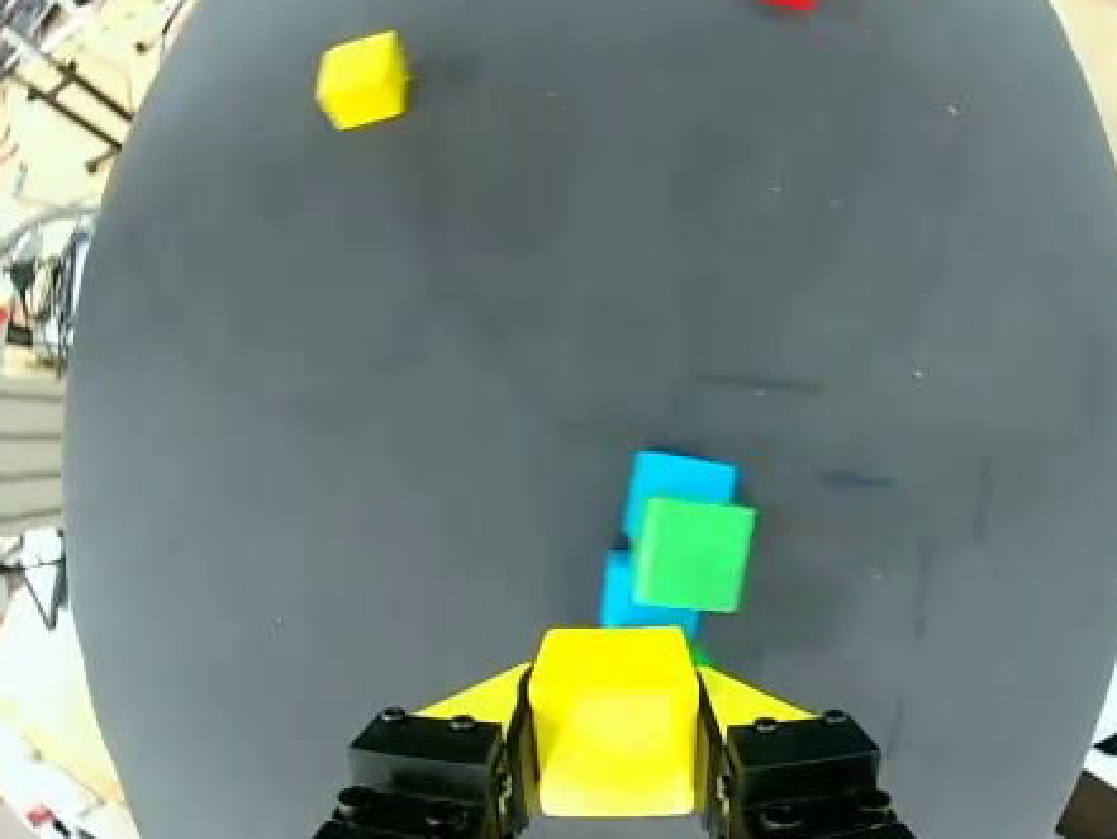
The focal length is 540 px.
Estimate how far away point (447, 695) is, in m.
0.20
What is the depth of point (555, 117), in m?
0.19
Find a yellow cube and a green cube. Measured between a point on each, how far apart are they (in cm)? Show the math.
Yellow cube: at (360, 84), depth ~ 15.5 cm
Green cube: at (695, 541), depth ~ 14.7 cm
Difference in the image plane ~ 22.2 cm
Depth difference = 15.5 - 14.7 = 0.8 cm
Total distance = sqrt(difference in the image plane**2 + depth difference**2) = sqrt(22.2**2 + 0.8**2) = 22.2 cm
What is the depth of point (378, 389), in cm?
18.9
